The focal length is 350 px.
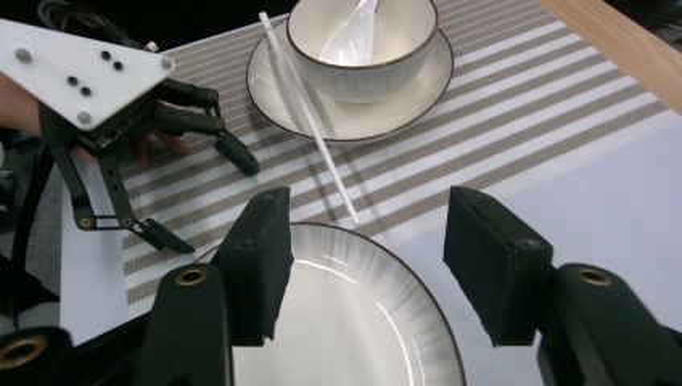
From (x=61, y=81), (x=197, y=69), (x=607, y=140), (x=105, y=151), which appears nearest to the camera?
(x=61, y=81)

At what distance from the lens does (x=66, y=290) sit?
0.259 m

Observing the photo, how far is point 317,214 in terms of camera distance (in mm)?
268

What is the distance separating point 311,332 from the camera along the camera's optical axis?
0.216 meters

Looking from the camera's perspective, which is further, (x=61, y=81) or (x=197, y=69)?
(x=197, y=69)

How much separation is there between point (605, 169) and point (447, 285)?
6.16 inches

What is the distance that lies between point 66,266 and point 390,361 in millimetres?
254

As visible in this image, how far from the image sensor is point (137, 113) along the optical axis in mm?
234

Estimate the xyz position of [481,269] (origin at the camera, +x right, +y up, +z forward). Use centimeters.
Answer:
(3.3, -1.8, 8.0)

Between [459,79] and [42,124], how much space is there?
1.046ft

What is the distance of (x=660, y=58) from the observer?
34.4cm

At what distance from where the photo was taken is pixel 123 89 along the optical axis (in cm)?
18.5

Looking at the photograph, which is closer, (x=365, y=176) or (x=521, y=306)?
(x=521, y=306)

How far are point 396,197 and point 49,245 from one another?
121.6 cm

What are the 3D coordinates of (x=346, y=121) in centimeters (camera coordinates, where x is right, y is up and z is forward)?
(0.6, 6.1, 30.1)

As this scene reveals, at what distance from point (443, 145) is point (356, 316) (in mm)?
156

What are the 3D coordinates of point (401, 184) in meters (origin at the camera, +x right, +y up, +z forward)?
(0.048, 0.007, 0.275)

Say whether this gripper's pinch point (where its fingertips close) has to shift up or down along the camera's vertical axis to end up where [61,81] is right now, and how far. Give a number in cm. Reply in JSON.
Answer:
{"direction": "up", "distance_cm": 6.2}

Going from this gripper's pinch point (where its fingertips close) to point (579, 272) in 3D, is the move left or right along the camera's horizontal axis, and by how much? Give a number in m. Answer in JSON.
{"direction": "right", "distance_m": 0.037}

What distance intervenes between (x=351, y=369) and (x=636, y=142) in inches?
10.94

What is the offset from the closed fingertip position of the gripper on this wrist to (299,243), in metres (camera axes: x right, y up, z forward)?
(-0.034, -0.026, 0.112)

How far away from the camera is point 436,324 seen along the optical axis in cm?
18.7

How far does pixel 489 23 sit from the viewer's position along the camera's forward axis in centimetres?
36.1

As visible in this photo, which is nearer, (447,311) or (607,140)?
(447,311)

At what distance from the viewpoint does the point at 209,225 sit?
0.272 metres

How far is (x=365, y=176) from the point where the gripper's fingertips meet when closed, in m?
0.171

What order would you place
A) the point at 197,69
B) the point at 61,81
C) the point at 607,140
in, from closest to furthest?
the point at 61,81
the point at 607,140
the point at 197,69
